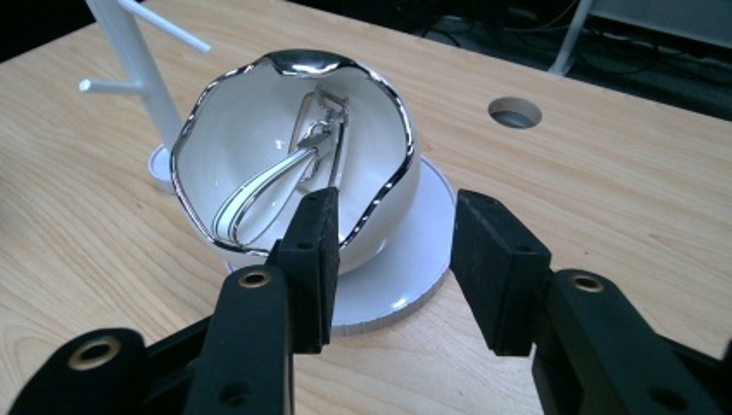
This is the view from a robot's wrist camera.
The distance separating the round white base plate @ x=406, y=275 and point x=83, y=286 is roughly 217mm.
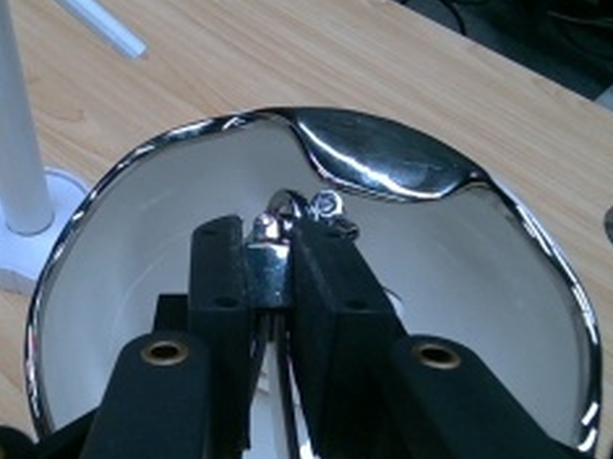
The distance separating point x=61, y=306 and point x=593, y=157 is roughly 305mm.
